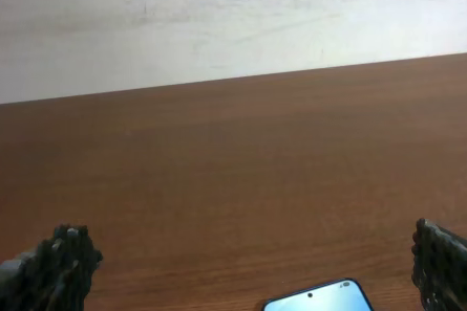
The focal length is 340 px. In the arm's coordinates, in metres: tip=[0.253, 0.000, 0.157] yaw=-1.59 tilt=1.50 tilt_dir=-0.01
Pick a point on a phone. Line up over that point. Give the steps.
Phone: at (338, 295)
Going straight down, the gripper lands: below the picture
Offset right in the picture ≈ 0.045 m
Offset up in the picture ≈ 0.084 m
Picture right, in the arm's axes = (cos(yaw), sin(yaw)) = (cos(-1.59), sin(-1.59)) = (-0.019, -1.000)
Picture up, in the arm's axes = (-sin(yaw), cos(yaw)) = (1.000, -0.019)
Move = offset right · picture right + offset up · picture up = 0.045 · (-0.019, -1.000) + 0.084 · (1.000, -0.019) = (0.083, -0.047) m
Target = tip + move = (0.253, 0.000) + (0.083, -0.047) = (0.336, -0.047) m
Distance to move = √(0.083² + (-0.047)²) = 0.095 m
Already lined up (within 0.02 m)? 0.095 ≥ 0.02, so no
